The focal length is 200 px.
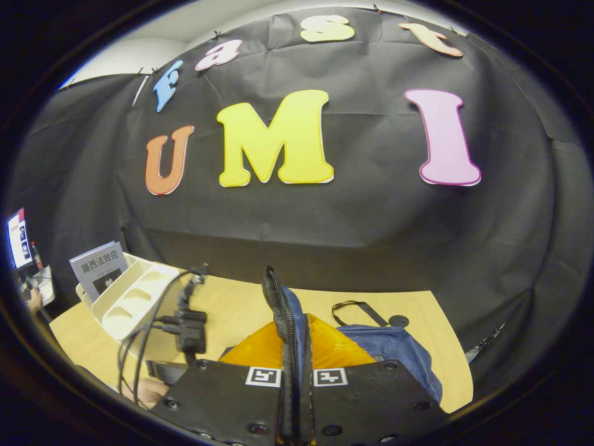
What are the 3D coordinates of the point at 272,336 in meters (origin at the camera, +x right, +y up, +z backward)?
(-0.015, -0.079, -0.102)

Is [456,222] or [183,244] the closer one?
[456,222]

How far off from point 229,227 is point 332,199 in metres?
0.329

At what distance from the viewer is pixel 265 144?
507mm

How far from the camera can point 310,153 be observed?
47.9 cm

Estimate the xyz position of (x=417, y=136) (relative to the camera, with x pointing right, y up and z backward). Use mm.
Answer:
(289, 240, -368)

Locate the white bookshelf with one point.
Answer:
(134, 297)

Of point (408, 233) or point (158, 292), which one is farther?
point (408, 233)

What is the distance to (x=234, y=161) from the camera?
54.6 cm

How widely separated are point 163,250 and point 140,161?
19.12 inches

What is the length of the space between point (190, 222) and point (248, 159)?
0.329m

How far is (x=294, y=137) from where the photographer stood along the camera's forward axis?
0.478 meters

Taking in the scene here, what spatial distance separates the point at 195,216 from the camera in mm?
623

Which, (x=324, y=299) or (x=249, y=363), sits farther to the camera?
(x=324, y=299)

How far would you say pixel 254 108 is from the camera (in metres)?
0.486

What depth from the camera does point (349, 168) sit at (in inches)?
17.97

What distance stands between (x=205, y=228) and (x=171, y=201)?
0.205 m

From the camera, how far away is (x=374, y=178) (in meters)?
0.439
